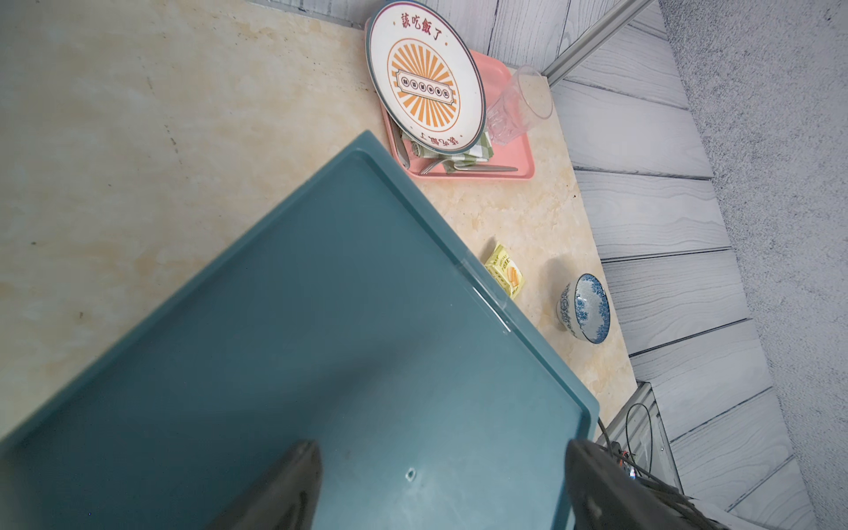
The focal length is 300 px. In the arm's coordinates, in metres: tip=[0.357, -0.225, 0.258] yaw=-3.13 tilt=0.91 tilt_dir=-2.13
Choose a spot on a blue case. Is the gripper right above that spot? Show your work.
Blue case: pixel (346, 334)
Where the gripper would land: (401, 434)
Gap right in the picture ≈ -0.024 m
Gap up in the picture ≈ 0.033 m
Picture right, in the arm's axes = (cos(yaw), sin(yaw)) = (cos(-3.13), sin(-3.13)) = (-1.000, -0.012)
Picture up, in the arm's axes = (-sin(yaw), cos(yaw)) = (0.012, -1.000)
Move = gap right · picture right + gap up · picture up = -0.024 · (-1.000, -0.012) + 0.033 · (0.012, -1.000) = (0.024, -0.033) m
Target = tip + move = (0.357, -0.225) + (0.024, -0.033) = (0.381, -0.258) m
Distance to move = √(0.024² + (-0.033)²) = 0.041 m
Lined up (within 0.02 m)? 0.041 ≥ 0.02, so no
